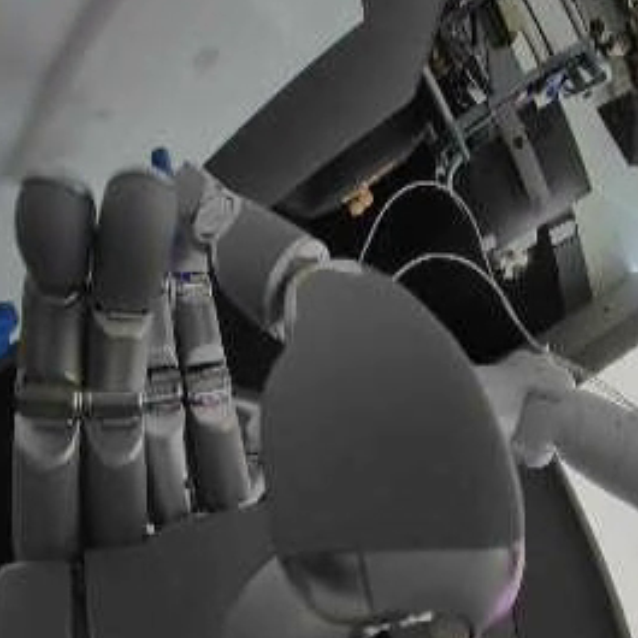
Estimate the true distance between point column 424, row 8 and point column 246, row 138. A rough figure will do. Estimated: 7 inches.
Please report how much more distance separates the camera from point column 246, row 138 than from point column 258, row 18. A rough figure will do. 5 inches behind.
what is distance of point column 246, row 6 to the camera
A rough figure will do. Depth: 4 inches.
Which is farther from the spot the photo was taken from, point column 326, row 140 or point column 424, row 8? I'd go with point column 326, row 140.
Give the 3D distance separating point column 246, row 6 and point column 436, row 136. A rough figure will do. Straight line: 55 inches.
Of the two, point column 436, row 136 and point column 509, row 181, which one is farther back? Looks like point column 436, row 136.
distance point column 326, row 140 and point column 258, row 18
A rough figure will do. About 13 inches.
